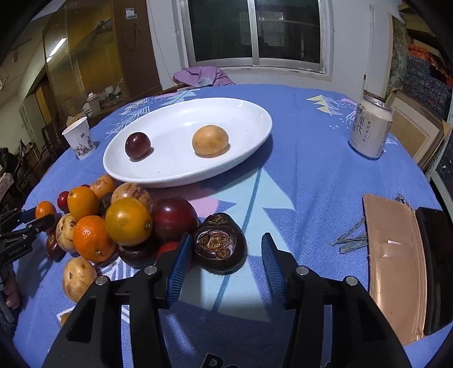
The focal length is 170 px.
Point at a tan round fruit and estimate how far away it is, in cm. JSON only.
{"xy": [209, 139], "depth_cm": 20.1}
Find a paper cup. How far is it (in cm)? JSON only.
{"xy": [81, 145], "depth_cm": 27.4}
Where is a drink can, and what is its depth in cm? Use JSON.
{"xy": [368, 132], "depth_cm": 18.2}
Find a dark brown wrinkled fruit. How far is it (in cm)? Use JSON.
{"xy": [137, 146], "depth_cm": 21.5}
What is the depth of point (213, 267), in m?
0.12
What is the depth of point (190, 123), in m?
0.30
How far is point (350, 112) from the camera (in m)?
0.32
